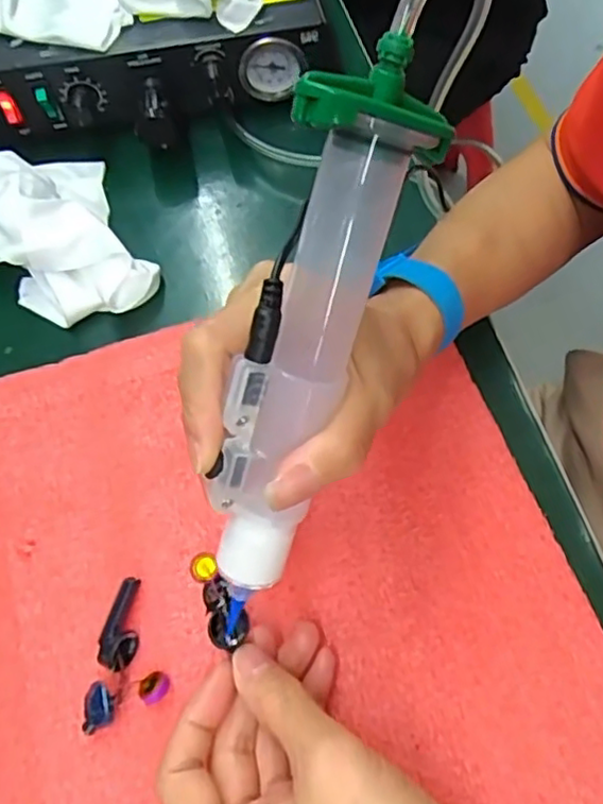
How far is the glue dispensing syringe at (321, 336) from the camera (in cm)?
20.8
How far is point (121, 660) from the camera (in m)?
0.26
